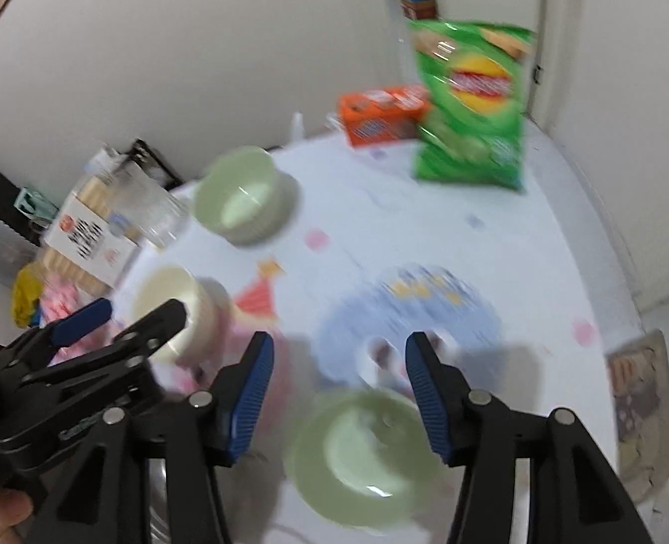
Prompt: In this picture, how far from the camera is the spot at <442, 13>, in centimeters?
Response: About 146 centimeters.

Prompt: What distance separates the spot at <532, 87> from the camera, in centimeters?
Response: About 98 centimeters.

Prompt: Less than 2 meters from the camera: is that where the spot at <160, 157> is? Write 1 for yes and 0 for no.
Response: 1

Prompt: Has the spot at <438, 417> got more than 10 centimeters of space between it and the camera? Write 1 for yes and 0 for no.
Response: 0

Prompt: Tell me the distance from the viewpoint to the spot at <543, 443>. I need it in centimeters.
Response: About 6 centimeters.

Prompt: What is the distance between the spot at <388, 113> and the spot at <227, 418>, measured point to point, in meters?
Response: About 0.33 meters.

